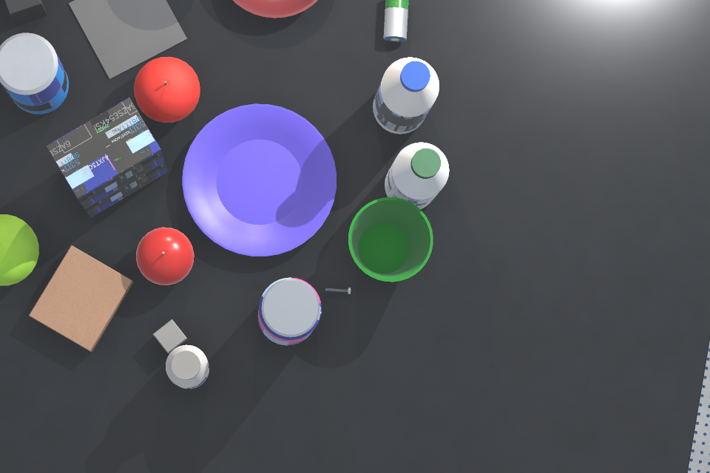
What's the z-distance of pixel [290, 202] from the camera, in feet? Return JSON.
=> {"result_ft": 6.3}
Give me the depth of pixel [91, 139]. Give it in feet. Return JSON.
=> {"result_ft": 5.8}
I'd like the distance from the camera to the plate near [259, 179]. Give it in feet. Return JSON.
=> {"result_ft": 6.3}
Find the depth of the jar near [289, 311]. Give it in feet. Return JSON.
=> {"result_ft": 5.8}
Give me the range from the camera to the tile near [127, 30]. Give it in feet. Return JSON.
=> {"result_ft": 6.4}
